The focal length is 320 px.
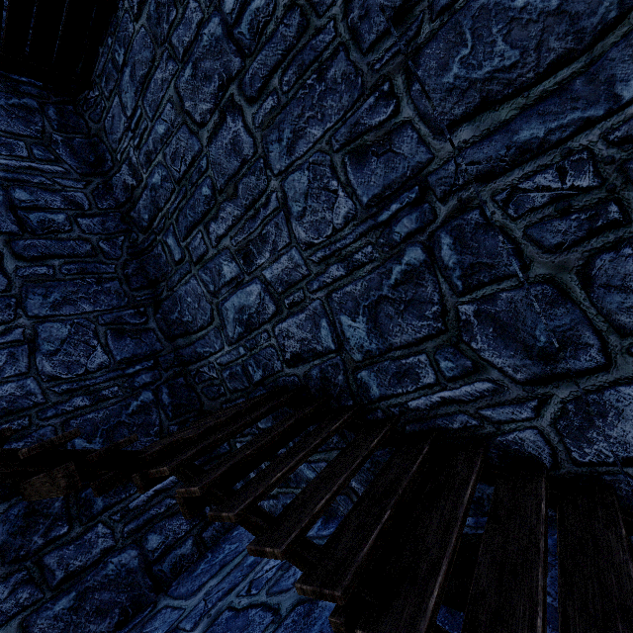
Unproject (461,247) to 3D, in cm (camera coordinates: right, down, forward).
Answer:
(114, -54, 249)

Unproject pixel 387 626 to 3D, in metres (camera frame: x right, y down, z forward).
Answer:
(0.33, 1.43, 1.46)

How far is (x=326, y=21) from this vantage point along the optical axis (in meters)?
2.77

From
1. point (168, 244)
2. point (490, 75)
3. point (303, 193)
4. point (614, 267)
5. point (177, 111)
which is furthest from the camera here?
point (168, 244)

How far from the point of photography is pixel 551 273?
7.18 feet

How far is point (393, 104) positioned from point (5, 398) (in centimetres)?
506

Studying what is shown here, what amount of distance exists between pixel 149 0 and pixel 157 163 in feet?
6.29

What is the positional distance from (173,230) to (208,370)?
2175 millimetres

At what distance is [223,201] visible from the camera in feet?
13.1

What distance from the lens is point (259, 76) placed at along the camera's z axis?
10.8 ft

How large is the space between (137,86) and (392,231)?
4.51 metres

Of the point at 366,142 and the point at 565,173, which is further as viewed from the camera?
the point at 366,142

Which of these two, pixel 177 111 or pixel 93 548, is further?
pixel 177 111

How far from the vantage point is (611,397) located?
213cm

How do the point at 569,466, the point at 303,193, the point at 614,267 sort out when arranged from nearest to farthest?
1. the point at 614,267
2. the point at 569,466
3. the point at 303,193

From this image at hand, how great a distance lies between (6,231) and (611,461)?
22.4 feet

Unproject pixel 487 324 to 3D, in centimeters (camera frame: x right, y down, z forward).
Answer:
(134, 7, 249)

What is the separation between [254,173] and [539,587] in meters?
4.02

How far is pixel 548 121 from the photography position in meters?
2.05

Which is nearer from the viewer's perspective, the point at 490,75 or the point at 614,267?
the point at 614,267

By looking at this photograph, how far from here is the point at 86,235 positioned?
4922 millimetres

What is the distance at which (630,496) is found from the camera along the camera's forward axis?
2170 millimetres

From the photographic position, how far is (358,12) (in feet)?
8.54
